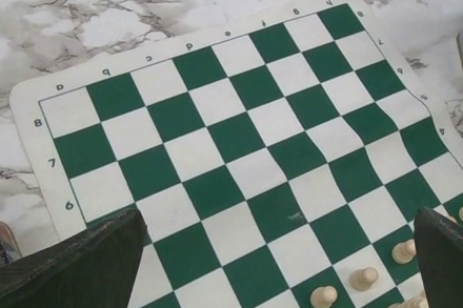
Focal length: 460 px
Input: Is the board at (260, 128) on the left or right of the gripper as seen in the photo?
Output: That's left.
Input: How far must you still advance to be level with the board? Measure in millimeters.
Output: I'd say 186 millimetres.
